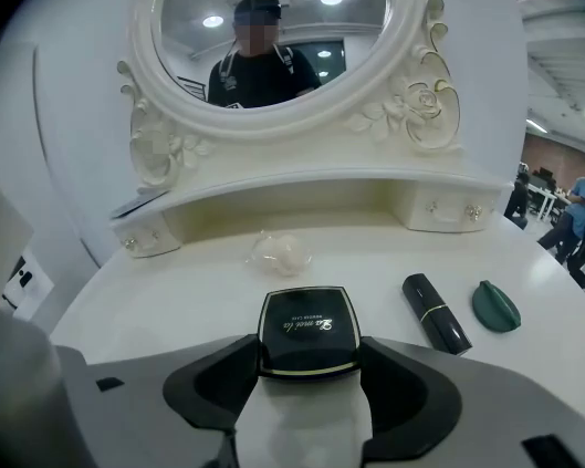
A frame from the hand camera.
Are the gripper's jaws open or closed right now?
Open, on either side of the compact
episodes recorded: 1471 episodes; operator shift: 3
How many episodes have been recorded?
1471 episodes
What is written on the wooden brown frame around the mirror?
The mirror's frame is white, not brown, and it has carved floral decoration rather than any visible writing.
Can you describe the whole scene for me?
A gripper is reaching over a white vanity table with an ornate framed mirror and small drawers. On the tabletop are a black compact with gold trim, a black tube with a gold band, a dark green rounded object and a pale item that looks wrapped in clear plastic. A person in dark clothing shows in the mirror, and part of a larger room is visible at the right.
What is the depth value of the black square compact seen at (310, 330)? Use centimetres.
9.8 cm
Distance of the point seen at (277, 252) from camera < 40 cm? Return a boolean.
True
